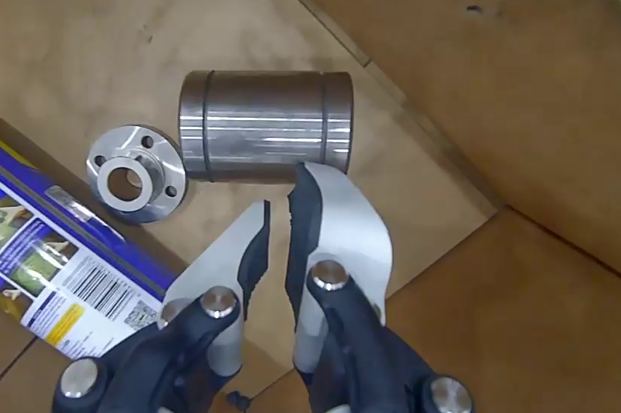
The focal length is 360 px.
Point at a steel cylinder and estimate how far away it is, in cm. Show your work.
Position in the image: (244, 126)
Endpoints: (178, 126), (352, 126)
Apparent size = 352 - 178 = 174 px
True size ≈ 6.7 cm
Depth = focal length · true size / apparent size = 360 · 6.7 / 174 = 13.9 cm
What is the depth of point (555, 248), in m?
0.15
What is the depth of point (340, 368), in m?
0.07
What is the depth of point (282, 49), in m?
0.18
